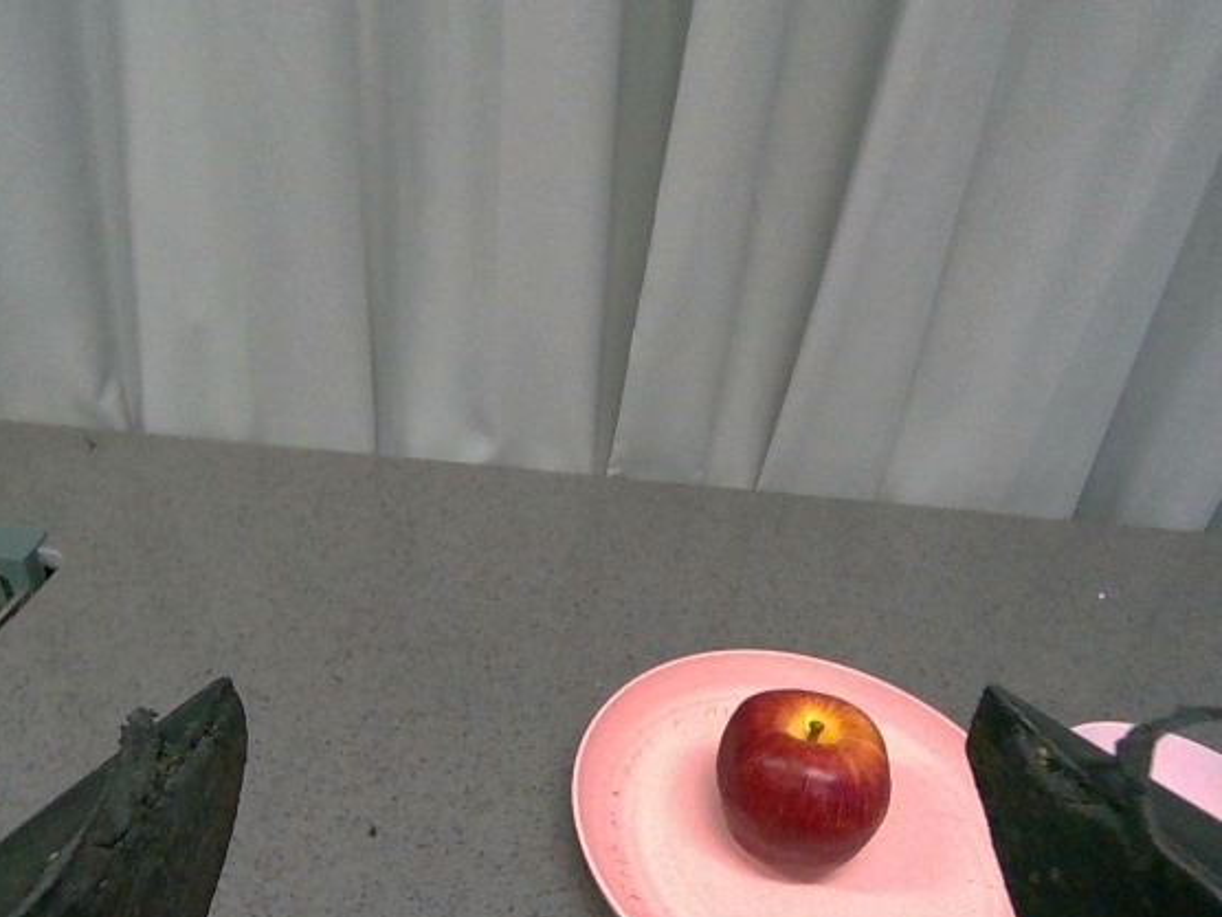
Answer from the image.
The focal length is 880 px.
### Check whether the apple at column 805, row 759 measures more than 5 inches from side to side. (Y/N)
N

